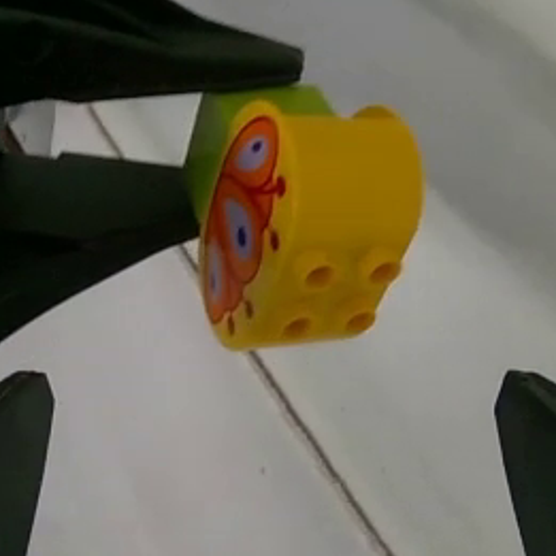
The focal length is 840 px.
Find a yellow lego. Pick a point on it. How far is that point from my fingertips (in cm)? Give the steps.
Where the fingertips would meet: at (272, 394), depth ≈ 14.9 cm
Yellow lego: at (307, 197), depth ≈ 16.8 cm
Forward = object depth - fingertip depth = 16.8 - 14.9 = 1.9 cm
Right of the fingertips ≈ 0.7 cm
Down from the fingertips ≈ -3.7 cm
Straight-line distance = √(forward² + right² + down²) = √(1.9² + 0.7² + (-3.7)²) = 4.2 cm
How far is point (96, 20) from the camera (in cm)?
19.8
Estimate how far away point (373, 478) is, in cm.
36.3
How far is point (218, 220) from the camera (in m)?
0.20
